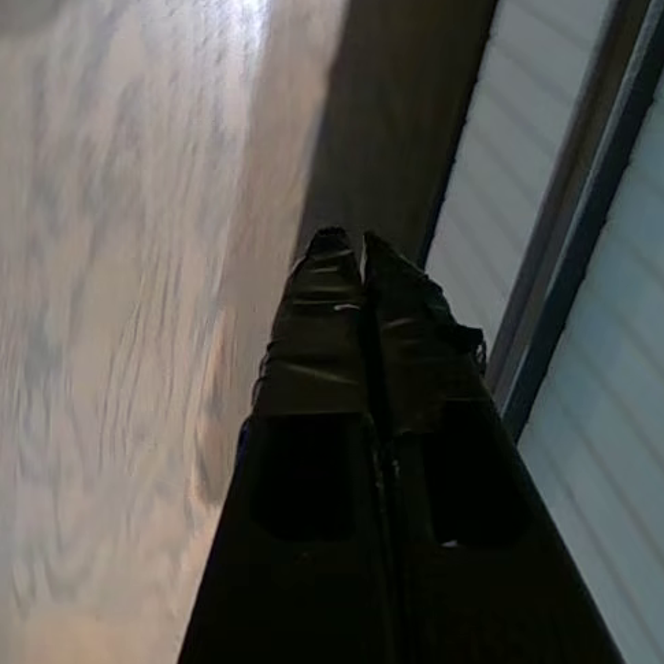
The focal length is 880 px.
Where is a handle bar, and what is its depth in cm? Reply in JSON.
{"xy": [612, 136], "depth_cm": 27.8}
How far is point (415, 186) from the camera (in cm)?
57.2
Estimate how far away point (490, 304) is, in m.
0.381
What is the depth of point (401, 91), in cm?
53.8
